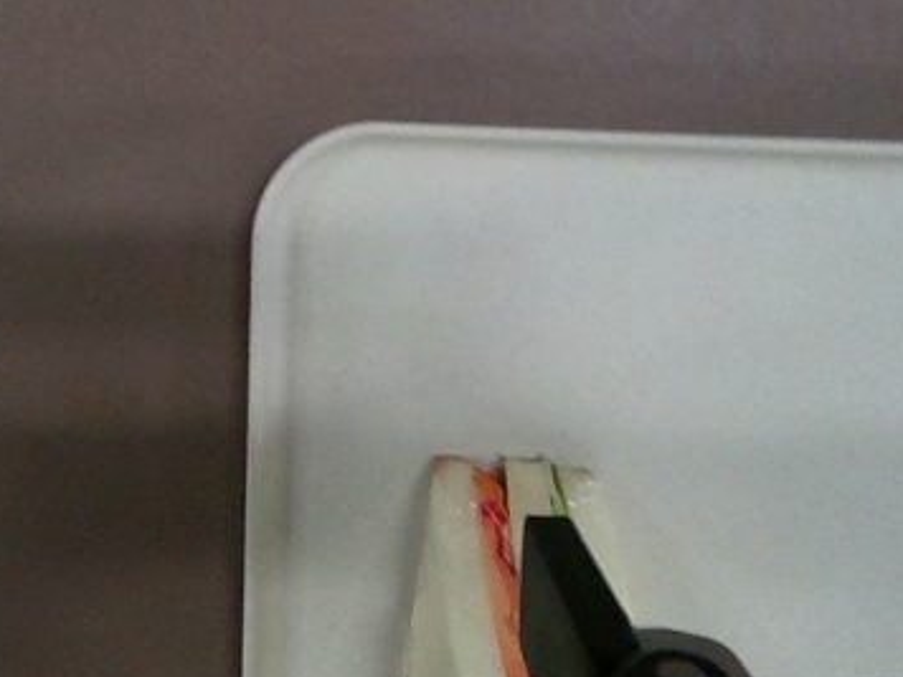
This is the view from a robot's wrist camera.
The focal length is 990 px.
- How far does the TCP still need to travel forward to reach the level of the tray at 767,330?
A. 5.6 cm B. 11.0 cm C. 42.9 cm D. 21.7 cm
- B
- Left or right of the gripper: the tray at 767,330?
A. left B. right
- B
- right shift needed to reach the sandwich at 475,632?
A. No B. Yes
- B
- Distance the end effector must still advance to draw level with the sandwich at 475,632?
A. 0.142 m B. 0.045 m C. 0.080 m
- C
